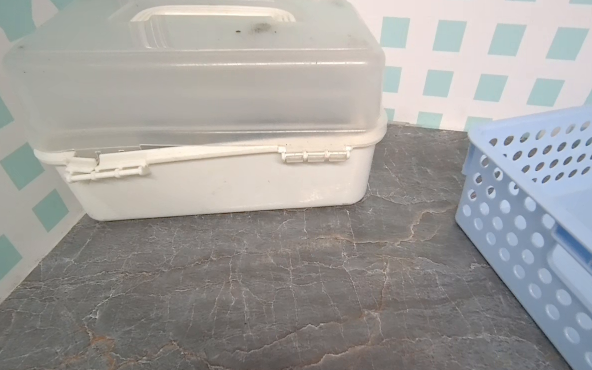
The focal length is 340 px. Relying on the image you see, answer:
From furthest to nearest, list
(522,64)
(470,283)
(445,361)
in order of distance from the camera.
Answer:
1. (522,64)
2. (470,283)
3. (445,361)

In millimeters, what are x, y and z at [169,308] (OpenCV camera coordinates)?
(-89, 82, 234)

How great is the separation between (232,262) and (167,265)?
5.0 centimetres

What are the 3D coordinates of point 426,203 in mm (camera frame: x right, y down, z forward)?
(121, 17, 307)

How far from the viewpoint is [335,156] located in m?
0.27

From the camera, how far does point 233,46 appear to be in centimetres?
24.6

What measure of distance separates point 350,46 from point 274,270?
0.16 metres

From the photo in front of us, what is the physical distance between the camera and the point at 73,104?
0.25 m

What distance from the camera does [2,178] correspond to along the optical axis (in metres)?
0.30

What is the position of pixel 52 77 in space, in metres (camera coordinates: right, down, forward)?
(-0.169, -0.069, 0.244)

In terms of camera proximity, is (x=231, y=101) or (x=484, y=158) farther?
(x=231, y=101)

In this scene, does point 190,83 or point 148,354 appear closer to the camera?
point 148,354

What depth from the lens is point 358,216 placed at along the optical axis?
0.970ft

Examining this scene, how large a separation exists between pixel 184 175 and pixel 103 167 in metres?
0.06

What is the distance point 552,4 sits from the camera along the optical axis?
0.35 m

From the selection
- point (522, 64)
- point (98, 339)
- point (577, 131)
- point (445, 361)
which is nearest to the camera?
point (445, 361)

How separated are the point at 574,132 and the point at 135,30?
0.37m

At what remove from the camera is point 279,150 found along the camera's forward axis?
26.3 cm

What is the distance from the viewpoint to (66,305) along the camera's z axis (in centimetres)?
24.0

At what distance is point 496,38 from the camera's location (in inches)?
14.79

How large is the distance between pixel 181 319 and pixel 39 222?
0.659 ft

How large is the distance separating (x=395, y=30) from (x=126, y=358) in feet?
1.29

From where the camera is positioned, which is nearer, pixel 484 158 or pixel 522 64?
pixel 484 158
